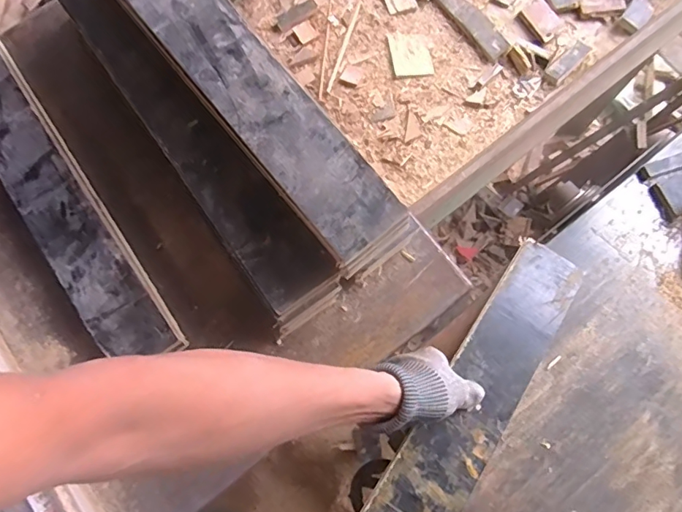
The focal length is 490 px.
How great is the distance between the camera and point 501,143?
0.706 metres

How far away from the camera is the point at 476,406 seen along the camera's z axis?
0.522 meters

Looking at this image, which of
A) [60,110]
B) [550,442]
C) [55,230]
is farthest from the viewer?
[60,110]

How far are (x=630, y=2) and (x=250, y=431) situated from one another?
855 mm

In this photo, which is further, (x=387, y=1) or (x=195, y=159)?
(x=387, y=1)

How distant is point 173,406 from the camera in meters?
0.303

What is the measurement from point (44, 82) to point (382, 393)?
685 mm

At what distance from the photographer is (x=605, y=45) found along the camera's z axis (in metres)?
0.773

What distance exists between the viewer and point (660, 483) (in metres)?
0.553

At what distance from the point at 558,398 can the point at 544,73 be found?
1.600ft

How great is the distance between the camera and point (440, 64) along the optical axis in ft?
2.521

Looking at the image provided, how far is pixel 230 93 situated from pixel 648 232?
21.28 inches

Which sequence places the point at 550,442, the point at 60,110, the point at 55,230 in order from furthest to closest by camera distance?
the point at 60,110 > the point at 55,230 > the point at 550,442

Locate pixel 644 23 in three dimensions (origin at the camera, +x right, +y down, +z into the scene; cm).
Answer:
(48.2, -36.9, 76.6)

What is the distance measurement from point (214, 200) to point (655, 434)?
1.897 ft

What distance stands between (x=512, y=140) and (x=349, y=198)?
34.8cm

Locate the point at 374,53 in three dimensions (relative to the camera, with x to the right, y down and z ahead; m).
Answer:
(0.054, -0.320, 0.778)

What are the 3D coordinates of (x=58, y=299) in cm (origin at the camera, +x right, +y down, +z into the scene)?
(-35.3, 5.4, 62.5)

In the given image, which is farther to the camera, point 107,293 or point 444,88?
point 444,88

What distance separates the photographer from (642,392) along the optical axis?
1.896ft

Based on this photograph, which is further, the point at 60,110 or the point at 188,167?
the point at 60,110

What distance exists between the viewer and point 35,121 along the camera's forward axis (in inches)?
26.36

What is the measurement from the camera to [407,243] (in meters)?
0.630
